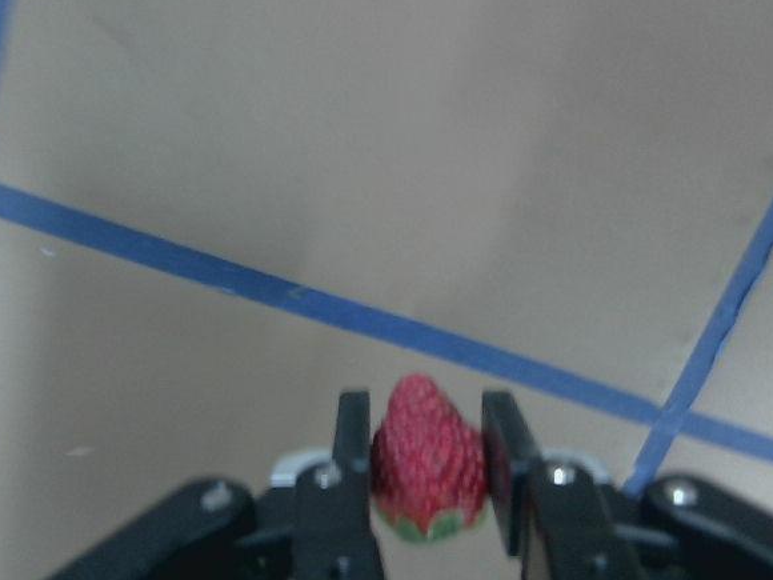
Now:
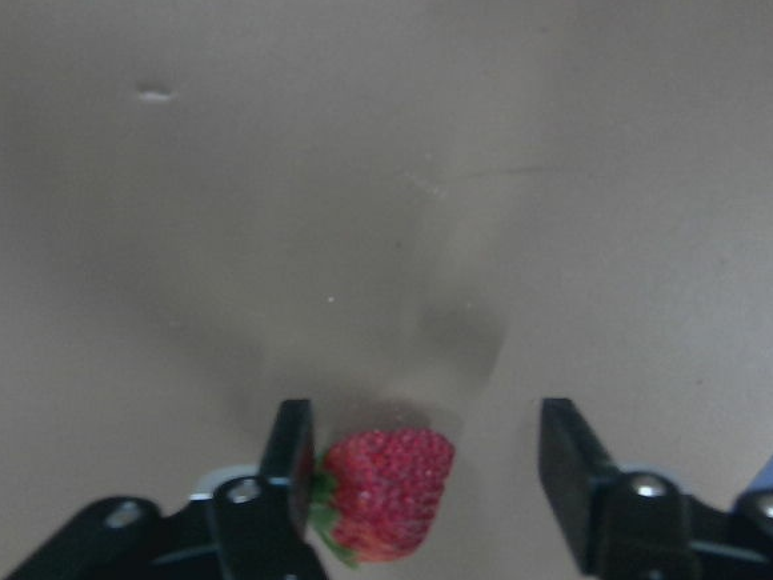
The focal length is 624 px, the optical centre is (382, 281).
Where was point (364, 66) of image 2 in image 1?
[182, 432]
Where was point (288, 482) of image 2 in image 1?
on the gripper
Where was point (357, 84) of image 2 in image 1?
[178, 442]
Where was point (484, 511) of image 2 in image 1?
out of view
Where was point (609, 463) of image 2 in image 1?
on the gripper
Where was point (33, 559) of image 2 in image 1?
on the gripper
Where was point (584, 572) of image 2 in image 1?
on the gripper
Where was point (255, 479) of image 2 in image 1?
on the gripper
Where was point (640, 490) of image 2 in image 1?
on the gripper
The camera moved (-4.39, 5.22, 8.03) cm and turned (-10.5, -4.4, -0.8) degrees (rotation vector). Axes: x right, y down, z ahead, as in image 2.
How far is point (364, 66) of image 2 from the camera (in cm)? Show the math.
Same point in image 1: (182, 432)
Lens distortion: small
With the camera's turn undone = (182, 432) rotated by (10.5, 4.4, 0.8) degrees = (237, 311)
Shift in y = 311 − 66 = 245 px
Pixels from centre = 311 − 281 = 30 px
Depth = (focal length × move down − pixels from centre × move ahead) / shift = (624 × 5.22 − 30 × 8.03) / 245 = (3257.28 − 240.9) / 245 = 3016.38 / 245 = 12.3 cm
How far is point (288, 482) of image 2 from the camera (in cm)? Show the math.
Same point in image 1: it moves with the camera, so can't triangulate
Estimated depth ≈ 11.7 cm
